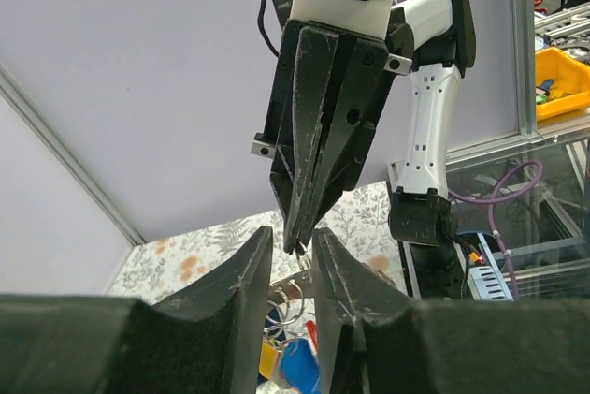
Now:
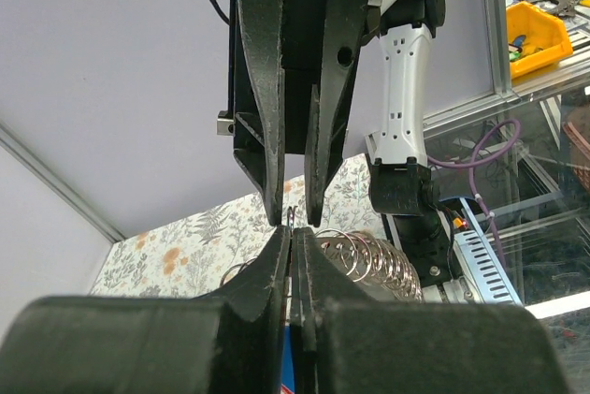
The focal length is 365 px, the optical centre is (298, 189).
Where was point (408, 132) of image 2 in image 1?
[431, 164]
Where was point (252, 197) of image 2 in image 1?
[273, 214]
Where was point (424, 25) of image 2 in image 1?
[454, 65]
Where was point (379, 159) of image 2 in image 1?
[400, 187]
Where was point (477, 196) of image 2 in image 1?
[495, 232]
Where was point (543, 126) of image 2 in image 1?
[568, 170]
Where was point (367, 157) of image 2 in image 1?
[388, 185]
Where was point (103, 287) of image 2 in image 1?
[121, 288]
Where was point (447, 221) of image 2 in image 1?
[463, 254]
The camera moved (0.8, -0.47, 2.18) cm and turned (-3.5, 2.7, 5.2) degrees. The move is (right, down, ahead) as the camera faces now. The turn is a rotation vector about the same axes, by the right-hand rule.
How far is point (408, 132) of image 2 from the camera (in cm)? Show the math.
Match in image 1: (431, 164)
Lens distortion: small
Without the rotation = (431, 164) rotated by (3.5, -2.7, -5.2) degrees = (409, 131)
Shift in x = 409 - 408 = 1 px, too small to triangulate
Depth by eye ≈ 48.7 cm
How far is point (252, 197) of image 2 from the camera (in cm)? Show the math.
Match in image 1: (273, 214)
Lens distortion: small
Without the rotation = (273, 214) rotated by (3.5, -2.7, -5.2) degrees = (257, 195)
Shift in x = 257 - 252 = 5 px, too small to triangulate
Depth by eye ≈ 85.4 cm
